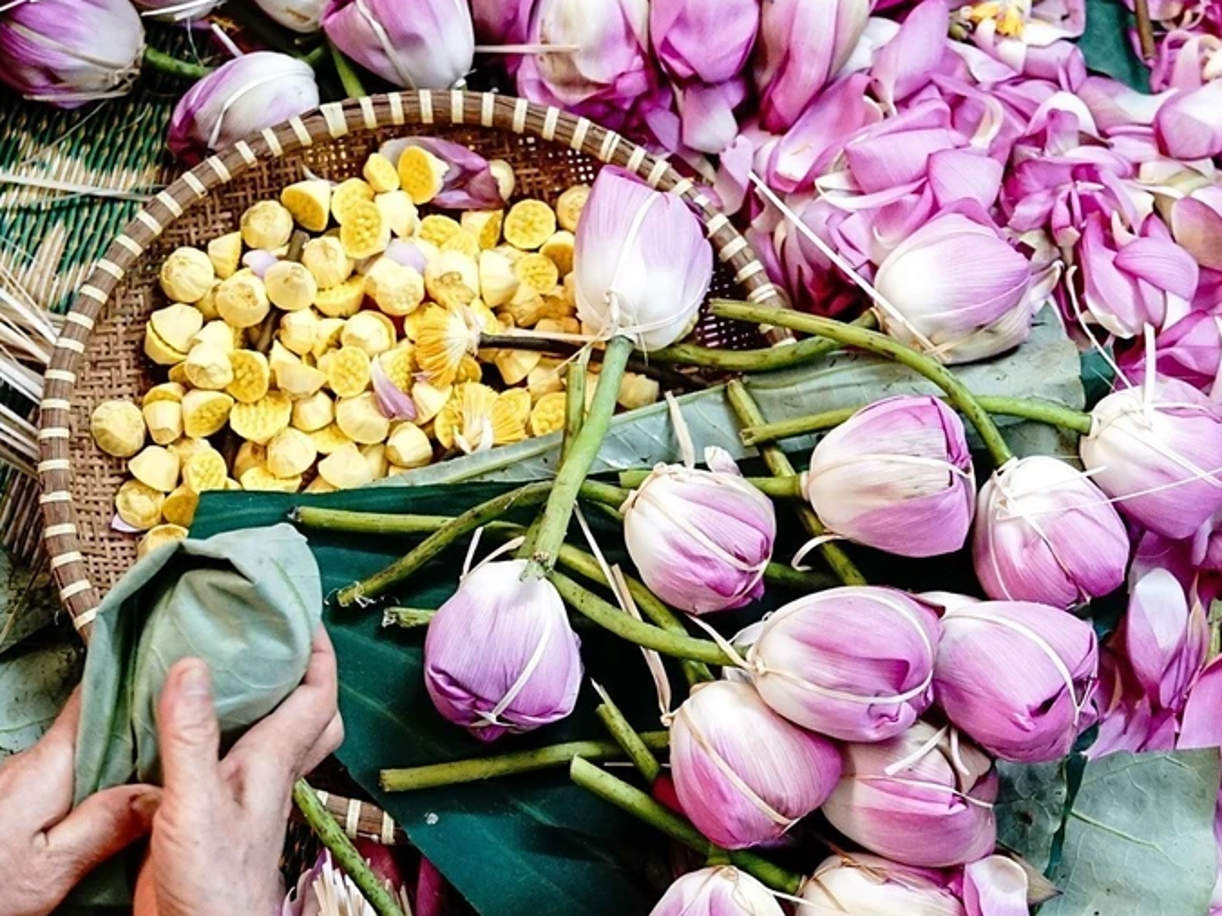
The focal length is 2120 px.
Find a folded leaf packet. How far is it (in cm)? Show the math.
Pixel: (205, 623)
Edge pixels: (75, 790), (303, 543)
Size in pixels = √((303 - 75)² + (790 - 543)²) = 336 px
True size ≈ 13.5 cm
Distance = focal length · true size / size in pixels = 2120 · 13.5 / 336 = 85.2 cm
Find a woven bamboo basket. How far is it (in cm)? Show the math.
Pixel: (219, 210)
Edge pixels: (40, 417), (589, 124)
Size in pixels = √((589 - 40)² + (417 - 124)²) = 622 px
True size ≈ 30.8 cm
Distance = focal length · true size / size in pixels = 2120 · 30.8 / 622 = 105.0 cm
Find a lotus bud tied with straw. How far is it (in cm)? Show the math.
Pixel: (848, 661)
Edge pixels: (750, 665), (931, 659)
Size in pixels = √((931 - 750)² + (665 - 659)²) = 181 px
True size ≈ 7.4 cm
Distance = focal length · true size / size in pixels = 2120 · 7.4 / 181 = 86.7 cm
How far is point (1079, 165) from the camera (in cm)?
107.8
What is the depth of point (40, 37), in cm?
107.4
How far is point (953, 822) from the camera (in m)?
0.870
